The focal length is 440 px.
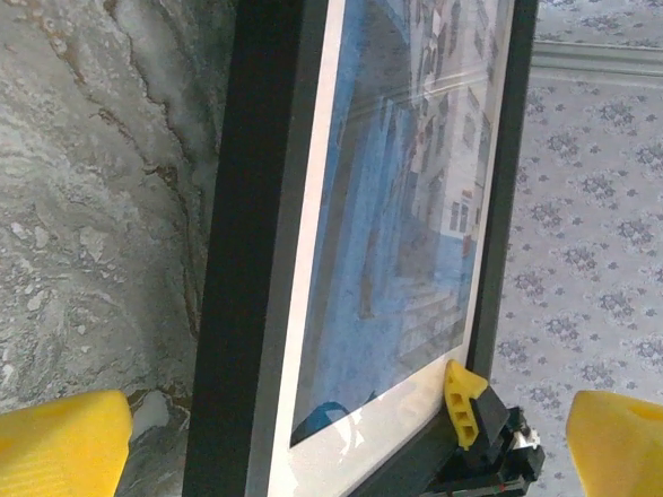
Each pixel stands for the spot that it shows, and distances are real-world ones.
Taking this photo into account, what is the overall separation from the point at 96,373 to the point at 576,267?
0.719m

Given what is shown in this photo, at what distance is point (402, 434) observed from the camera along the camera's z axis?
28.6cm

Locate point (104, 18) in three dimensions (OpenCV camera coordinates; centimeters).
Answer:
(-5.9, -6.0, 11.5)

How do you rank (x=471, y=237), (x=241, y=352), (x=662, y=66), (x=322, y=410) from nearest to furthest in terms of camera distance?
(x=241, y=352) → (x=322, y=410) → (x=471, y=237) → (x=662, y=66)

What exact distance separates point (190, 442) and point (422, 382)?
0.202 metres

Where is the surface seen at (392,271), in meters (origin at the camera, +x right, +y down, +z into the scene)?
(0.033, 0.012, 0.237)

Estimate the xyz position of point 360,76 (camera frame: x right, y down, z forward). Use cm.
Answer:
(1.2, -7.1, 18.2)

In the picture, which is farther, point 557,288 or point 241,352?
point 557,288

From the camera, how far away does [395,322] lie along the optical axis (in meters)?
0.251

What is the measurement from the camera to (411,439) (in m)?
0.301

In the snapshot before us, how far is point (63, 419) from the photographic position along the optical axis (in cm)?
7.7

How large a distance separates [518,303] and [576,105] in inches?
12.99

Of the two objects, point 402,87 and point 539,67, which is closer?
point 402,87

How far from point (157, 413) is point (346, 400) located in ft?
0.277

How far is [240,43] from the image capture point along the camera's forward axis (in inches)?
5.33

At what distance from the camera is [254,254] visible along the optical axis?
134 millimetres

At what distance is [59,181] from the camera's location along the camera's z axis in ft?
0.376

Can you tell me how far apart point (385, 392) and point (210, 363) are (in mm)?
139

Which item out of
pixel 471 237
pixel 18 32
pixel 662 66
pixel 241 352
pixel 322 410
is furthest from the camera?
pixel 662 66

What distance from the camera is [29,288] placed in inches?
4.48

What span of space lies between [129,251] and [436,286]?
215 mm

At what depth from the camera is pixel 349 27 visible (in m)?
0.168

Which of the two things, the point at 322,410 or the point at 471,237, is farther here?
the point at 471,237
